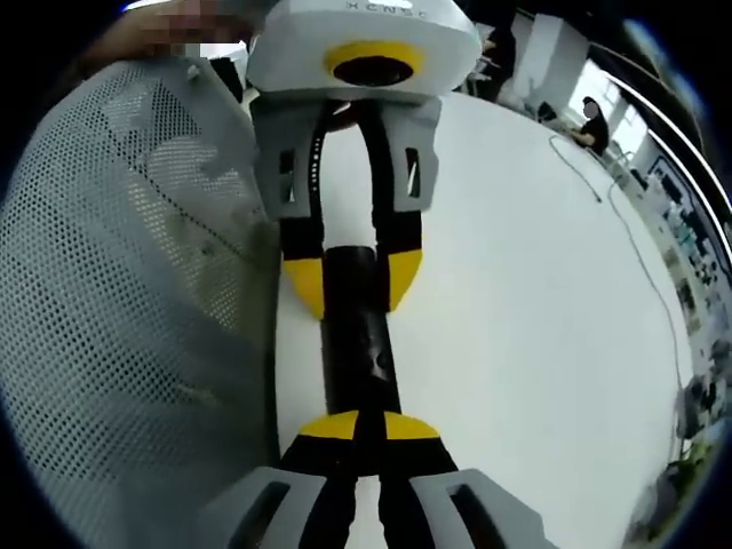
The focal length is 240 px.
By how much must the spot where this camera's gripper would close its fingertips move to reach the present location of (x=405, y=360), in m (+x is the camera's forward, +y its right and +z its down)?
(0.023, 0.014, -0.013)

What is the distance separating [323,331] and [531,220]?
0.881ft

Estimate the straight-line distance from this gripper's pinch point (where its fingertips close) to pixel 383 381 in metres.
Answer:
0.008

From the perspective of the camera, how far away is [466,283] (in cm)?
18.2

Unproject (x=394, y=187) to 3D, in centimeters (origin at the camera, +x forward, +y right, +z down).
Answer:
(11.0, 1.4, -5.4)

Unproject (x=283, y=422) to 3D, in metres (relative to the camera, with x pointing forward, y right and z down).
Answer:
(0.126, -0.050, 0.077)

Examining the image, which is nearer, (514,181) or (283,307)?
(283,307)

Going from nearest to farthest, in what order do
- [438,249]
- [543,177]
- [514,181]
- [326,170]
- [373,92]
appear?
[373,92] → [438,249] → [326,170] → [514,181] → [543,177]

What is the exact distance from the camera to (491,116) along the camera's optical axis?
0.43 m

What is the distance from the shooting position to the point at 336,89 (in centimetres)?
7.1

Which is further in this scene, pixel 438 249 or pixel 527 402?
pixel 438 249

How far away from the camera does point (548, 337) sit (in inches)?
6.54

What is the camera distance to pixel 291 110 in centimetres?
7.8

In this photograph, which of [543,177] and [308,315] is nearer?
[308,315]

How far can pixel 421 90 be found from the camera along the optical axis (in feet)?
0.23

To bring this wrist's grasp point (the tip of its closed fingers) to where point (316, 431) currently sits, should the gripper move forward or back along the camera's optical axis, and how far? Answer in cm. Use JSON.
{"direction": "back", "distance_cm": 4.7}

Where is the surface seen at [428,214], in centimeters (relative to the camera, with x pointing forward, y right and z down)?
(21.4, 5.8, -7.6)

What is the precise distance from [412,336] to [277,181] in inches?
4.88

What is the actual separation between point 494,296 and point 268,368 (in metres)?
0.18

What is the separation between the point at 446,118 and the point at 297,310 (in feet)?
1.49

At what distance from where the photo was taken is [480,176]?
262 mm

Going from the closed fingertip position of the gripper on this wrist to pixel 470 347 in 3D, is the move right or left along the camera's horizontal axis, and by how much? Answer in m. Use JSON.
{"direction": "right", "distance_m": 0.062}

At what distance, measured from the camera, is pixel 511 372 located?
0.15m

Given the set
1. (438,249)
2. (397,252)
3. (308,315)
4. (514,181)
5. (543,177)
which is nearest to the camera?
(397,252)

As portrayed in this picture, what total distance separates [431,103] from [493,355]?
165mm

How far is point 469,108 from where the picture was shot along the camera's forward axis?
43.4cm

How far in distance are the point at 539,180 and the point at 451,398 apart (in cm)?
38.3
